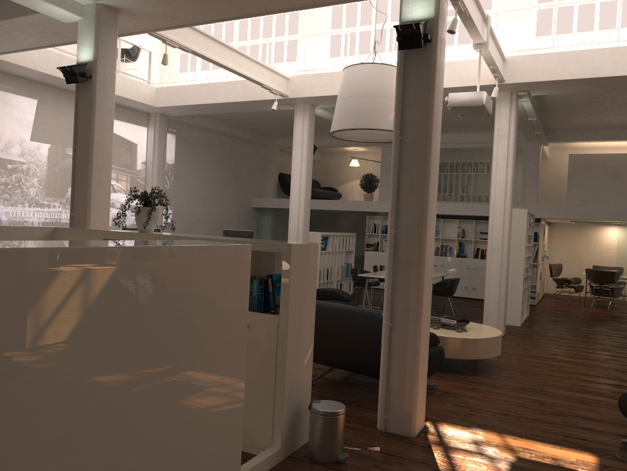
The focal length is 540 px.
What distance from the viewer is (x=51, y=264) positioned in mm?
2618

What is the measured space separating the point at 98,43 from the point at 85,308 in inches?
233

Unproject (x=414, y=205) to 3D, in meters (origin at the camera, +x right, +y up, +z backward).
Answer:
(1.02, 0.30, -5.46)

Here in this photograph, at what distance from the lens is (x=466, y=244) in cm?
1756

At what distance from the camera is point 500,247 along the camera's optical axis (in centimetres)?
1109

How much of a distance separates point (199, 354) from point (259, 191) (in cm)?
1742

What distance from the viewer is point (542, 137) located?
50.8ft

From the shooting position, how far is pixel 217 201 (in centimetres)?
1852

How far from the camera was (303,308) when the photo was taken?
4998 mm

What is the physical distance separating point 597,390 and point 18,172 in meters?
11.9

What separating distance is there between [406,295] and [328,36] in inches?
380

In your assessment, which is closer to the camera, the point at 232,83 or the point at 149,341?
the point at 149,341

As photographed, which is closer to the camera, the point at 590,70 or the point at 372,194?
the point at 590,70

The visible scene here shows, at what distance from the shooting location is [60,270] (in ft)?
8.75

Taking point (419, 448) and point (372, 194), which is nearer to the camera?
point (419, 448)

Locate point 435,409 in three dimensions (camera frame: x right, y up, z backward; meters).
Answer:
(1.42, -2.04, -6.36)

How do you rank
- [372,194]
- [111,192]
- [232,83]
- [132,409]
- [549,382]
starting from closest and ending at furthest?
[132,409] → [549,382] → [232,83] → [111,192] → [372,194]

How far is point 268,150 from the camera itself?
21.1 m

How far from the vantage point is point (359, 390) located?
6.94 metres

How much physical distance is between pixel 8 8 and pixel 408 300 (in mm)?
7566

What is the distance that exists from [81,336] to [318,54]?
38.8 ft

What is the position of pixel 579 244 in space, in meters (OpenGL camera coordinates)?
(9.68, -0.32, -19.75)

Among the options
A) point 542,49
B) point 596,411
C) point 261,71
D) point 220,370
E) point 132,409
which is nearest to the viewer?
point 132,409
